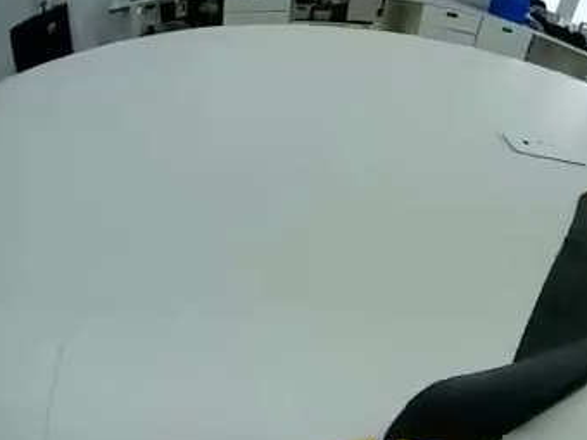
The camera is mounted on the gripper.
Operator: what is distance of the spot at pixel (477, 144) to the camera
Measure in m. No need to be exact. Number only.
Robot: 0.40
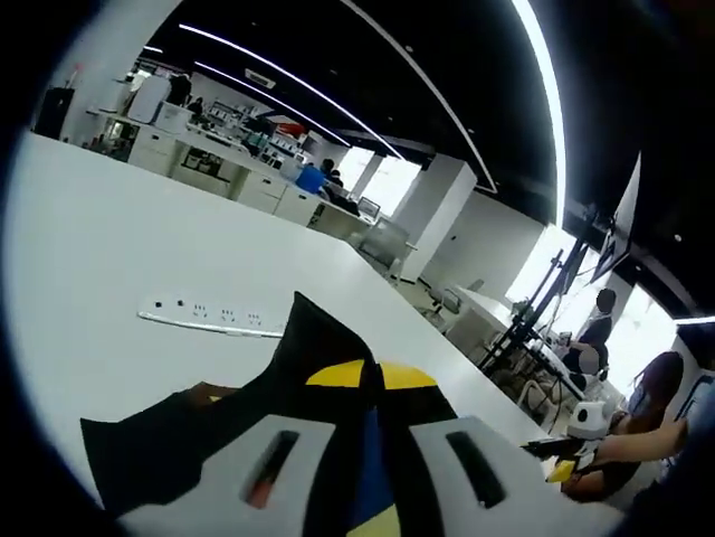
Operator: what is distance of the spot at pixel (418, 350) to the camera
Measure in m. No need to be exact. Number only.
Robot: 0.51
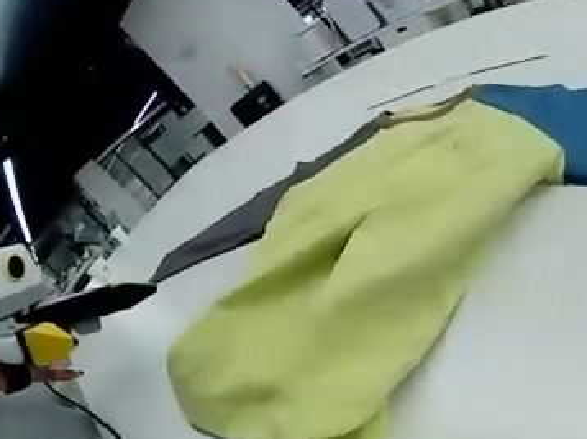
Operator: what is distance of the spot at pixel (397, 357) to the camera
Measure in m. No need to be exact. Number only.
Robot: 0.14
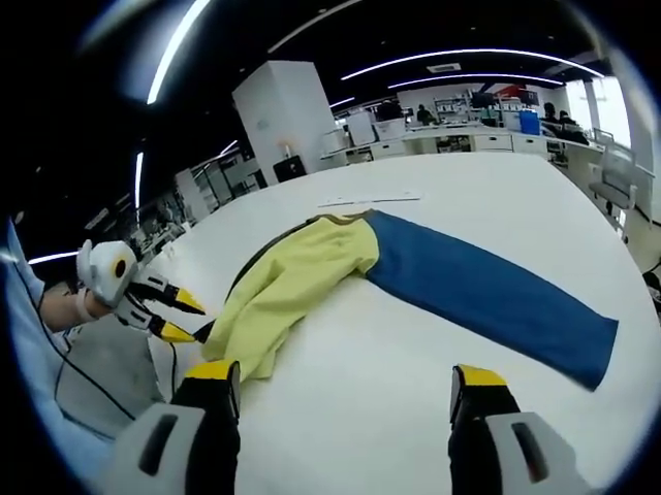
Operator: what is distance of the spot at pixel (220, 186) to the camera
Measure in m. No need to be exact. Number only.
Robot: 4.78
